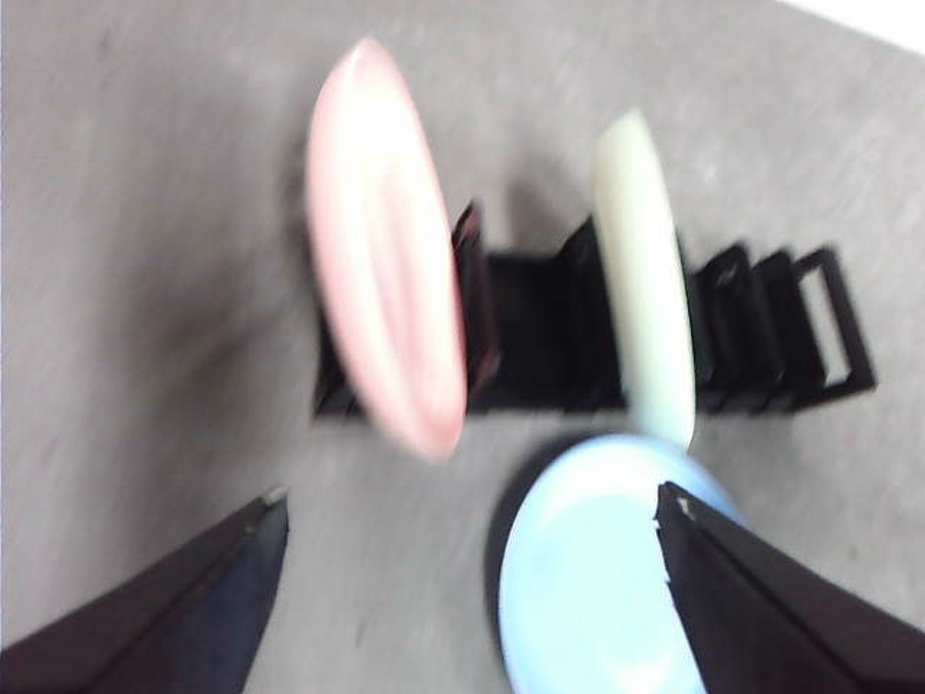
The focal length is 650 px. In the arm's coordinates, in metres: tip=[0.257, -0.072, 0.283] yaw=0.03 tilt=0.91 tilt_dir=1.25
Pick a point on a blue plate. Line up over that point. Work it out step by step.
Blue plate: pixel (607, 580)
Where the gripper would land: (274, 625)
Offset right in the picture ≈ 0.202 m
Offset up in the picture ≈ 0.030 m
Picture right, in the arm's axes = (cos(yaw), sin(yaw)) = (cos(0.03), sin(0.03)) = (1.000, 0.030)
Picture up, in the arm's axes = (-sin(yaw), cos(yaw)) = (-0.030, 1.000)
Move = offset right × picture right + offset up × picture up = 0.202 × (1.000, 0.030) + 0.030 × (-0.030, 1.000) = (0.201, 0.036) m
Goal = tip + move = (0.257, -0.072) + (0.201, 0.036) = (0.458, -0.036) m
Length of the move = √(0.201² + 0.036²) = 0.204 m
Lined up before moving (within 0.02 m)? 0.204 ≥ 0.02, so no
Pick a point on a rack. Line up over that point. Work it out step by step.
Rack: pixel (781, 333)
Where the gripper would land: (274, 625)
Offset right in the picture ≈ 0.334 m
Offset up in the picture ≈ 0.205 m
Picture right, in the arm's axes = (cos(yaw), sin(yaw)) = (cos(0.03), sin(0.03)) = (1.000, 0.030)
Picture up, in the arm's axes = (-sin(yaw), cos(yaw)) = (-0.030, 1.000)
Move = offset right × picture right + offset up × picture up = 0.334 × (1.000, 0.030) + 0.205 × (-0.030, 1.000) = (0.328, 0.215) m
Goal = tip + move = (0.257, -0.072) + (0.328, 0.215) = (0.585, 0.143) m
Length of the move = √(0.328² + 0.215²) = 0.392 m
Lined up before moving (within 0.02 m)? 0.392 ≥ 0.02, so no
